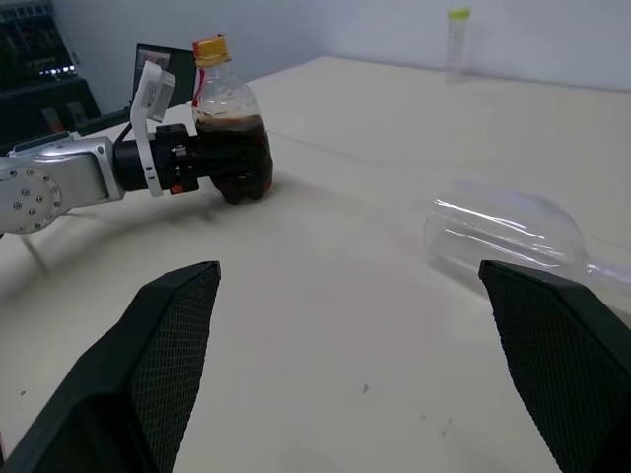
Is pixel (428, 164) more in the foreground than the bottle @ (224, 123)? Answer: No
